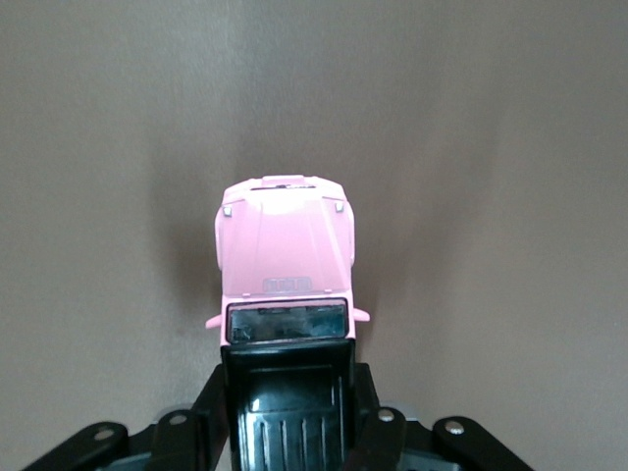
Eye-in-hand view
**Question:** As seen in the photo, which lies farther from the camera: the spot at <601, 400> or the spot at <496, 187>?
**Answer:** The spot at <601, 400>.

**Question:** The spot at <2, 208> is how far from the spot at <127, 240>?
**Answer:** 4.7 cm.

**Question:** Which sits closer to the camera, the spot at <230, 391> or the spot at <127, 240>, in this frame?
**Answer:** The spot at <230, 391>.

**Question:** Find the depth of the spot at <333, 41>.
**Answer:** 15.1 cm.

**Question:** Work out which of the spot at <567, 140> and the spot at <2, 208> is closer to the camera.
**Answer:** The spot at <2, 208>.

